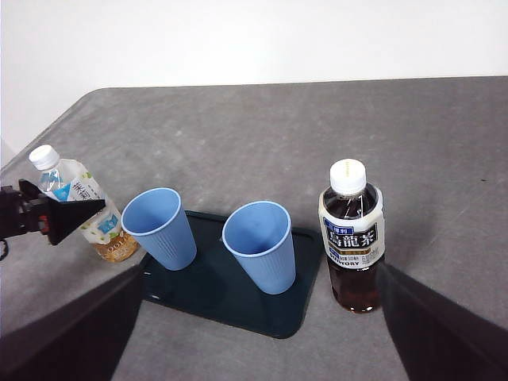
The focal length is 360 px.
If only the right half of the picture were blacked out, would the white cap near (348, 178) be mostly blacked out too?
Yes.
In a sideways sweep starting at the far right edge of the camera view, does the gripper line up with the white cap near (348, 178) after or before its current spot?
Before.
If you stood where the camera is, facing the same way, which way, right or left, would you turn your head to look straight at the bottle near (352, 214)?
Right.
